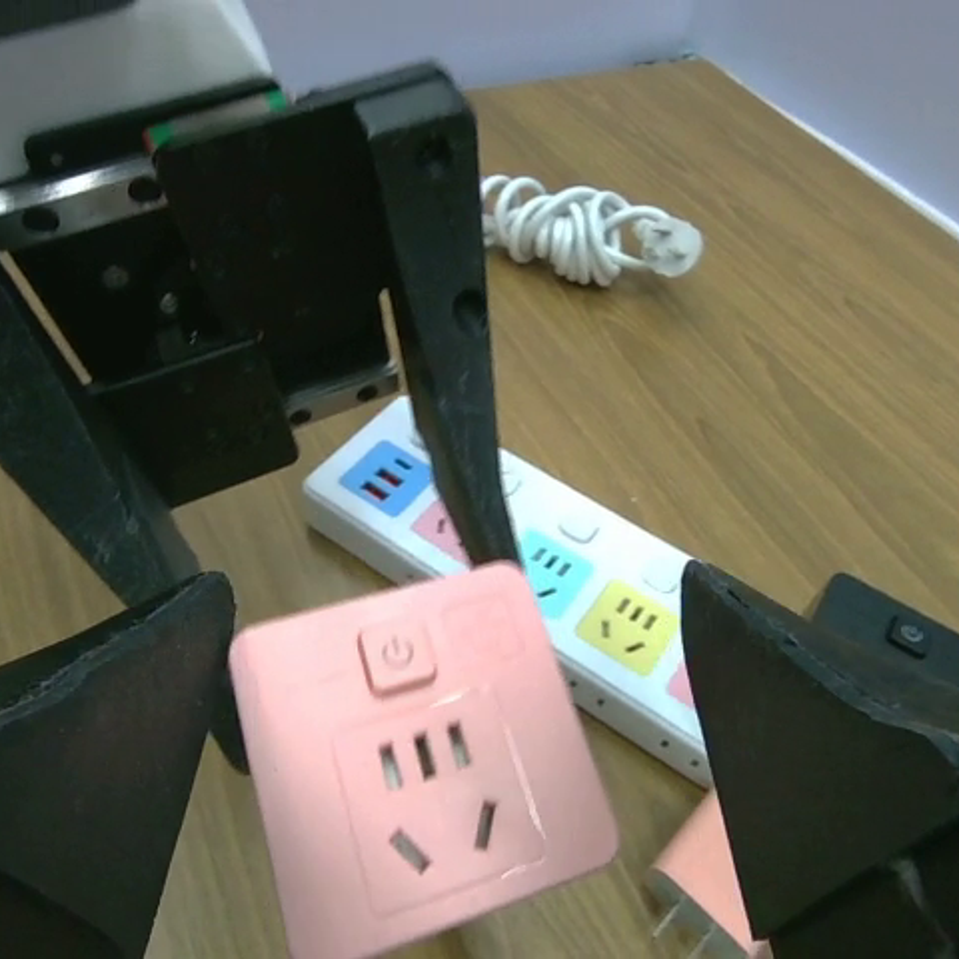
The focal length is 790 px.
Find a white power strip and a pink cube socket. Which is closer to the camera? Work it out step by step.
White power strip: pixel (604, 578), depth ≈ 33.6 cm
Pink cube socket: pixel (430, 794), depth ≈ 13.3 cm
Compare the depths: 13.3 < 33.6
Closer to the camera: pink cube socket
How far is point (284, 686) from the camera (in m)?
0.138
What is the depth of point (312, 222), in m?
0.171
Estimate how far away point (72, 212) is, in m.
0.155
